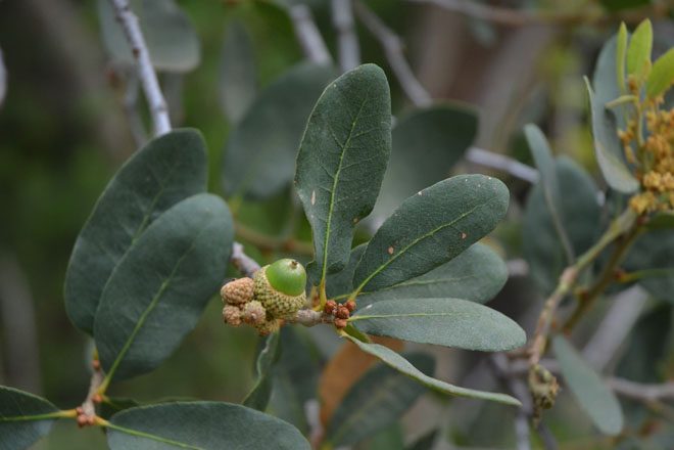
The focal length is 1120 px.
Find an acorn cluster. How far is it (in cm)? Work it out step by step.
Pixel: (266, 297)
Edges: (223, 317), (305, 276)
Apparent size = √((305 - 223)² + (317 - 276)²) = 92 px
Actual size ≈ 2.1 cm
Depth = focal length × actual size / apparent size = 1120 × 2.1 / 92 = 25.6 cm
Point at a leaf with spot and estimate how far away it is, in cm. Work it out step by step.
Pixel: (344, 163)
Edges: (320, 281), (365, 64)
Apparent size = √((365 - 320)² + (281 - 64)²) = 222 px
Actual size ≈ 5.3 cm
Depth = focal length × actual size / apparent size = 1120 × 5.3 / 222 = 26.7 cm
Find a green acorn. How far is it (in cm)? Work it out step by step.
Pixel: (281, 287)
Edges: (279, 318), (283, 259)
Apparent size = √((283 - 279)² + (318 - 259)²) = 59 px
Actual size ≈ 1.4 cm
Depth = focal length × actual size / apparent size = 1120 × 1.4 / 59 = 26.6 cm
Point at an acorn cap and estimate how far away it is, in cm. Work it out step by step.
Pixel: (286, 276)
Edges: (265, 266), (305, 286)
Apparent size = √((305 - 265)² + (286 - 266)²) = 45 px
Actual size ≈ 1.0 cm
Depth = focal length × actual size / apparent size = 1120 × 1.0 / 45 = 24.9 cm
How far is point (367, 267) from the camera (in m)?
0.275
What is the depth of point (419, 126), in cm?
39.8
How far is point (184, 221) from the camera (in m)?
0.292
